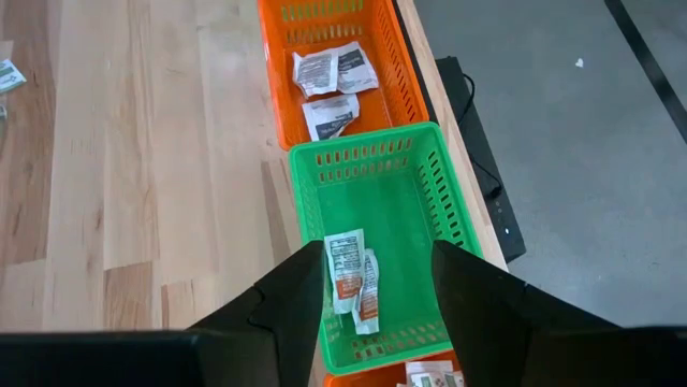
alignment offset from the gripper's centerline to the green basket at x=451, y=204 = Right 6 centimeters; down 4 centimeters
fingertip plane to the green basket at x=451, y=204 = 14 centimeters
